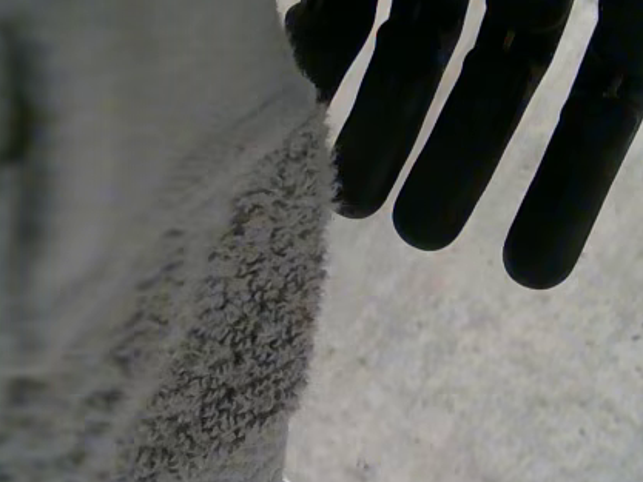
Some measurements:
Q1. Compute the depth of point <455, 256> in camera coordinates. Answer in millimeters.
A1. 654 millimeters

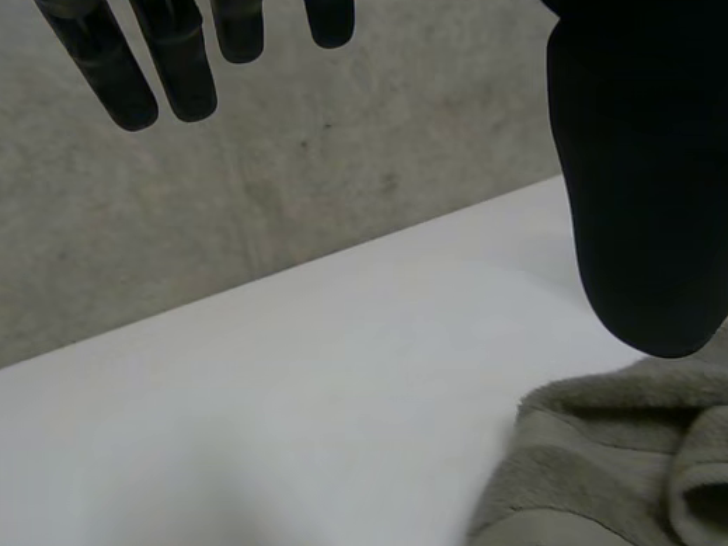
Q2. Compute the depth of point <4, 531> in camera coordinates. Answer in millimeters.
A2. 358 millimeters

